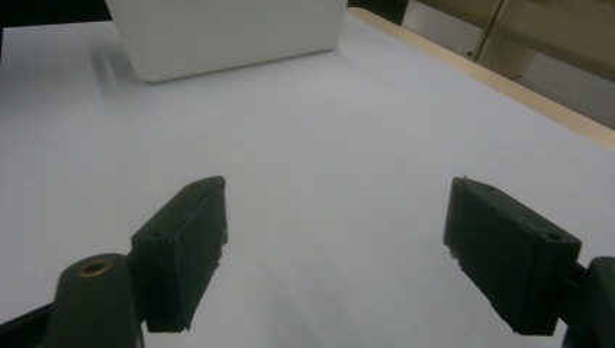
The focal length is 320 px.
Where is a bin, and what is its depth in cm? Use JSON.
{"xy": [225, 32], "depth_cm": 33.5}
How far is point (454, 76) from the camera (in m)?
0.401
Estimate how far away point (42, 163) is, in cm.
24.4
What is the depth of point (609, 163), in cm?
28.9
